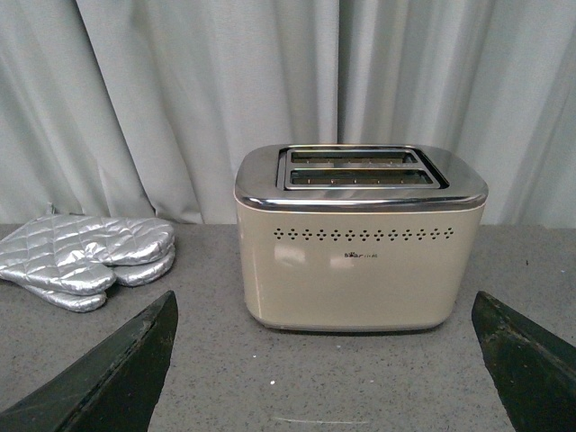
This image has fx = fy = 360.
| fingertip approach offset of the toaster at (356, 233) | 20.9 cm |
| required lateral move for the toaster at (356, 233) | Right |
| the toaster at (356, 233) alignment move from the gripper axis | Right: 5.5 cm, down: 10.9 cm |
